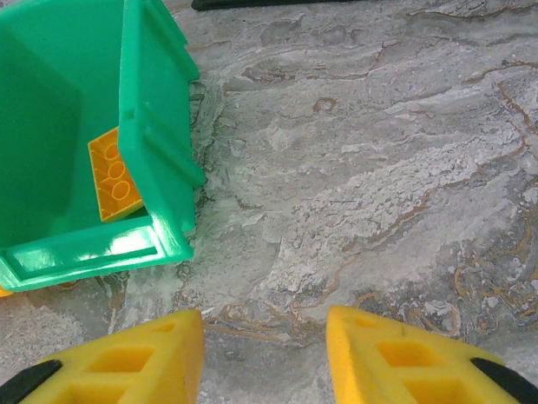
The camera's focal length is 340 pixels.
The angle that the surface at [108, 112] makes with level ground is 2 degrees.
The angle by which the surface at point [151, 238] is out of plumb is 41 degrees.
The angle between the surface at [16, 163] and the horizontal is 90 degrees.
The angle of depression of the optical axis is 64 degrees.
